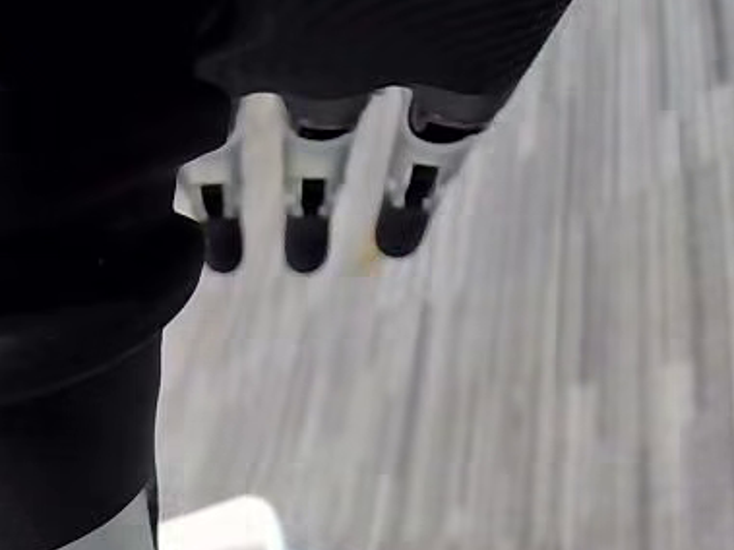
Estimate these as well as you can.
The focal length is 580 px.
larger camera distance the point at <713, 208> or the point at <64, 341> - the point at <713, 208>
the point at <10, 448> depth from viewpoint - 0.069 m
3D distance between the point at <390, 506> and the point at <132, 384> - 0.989 m
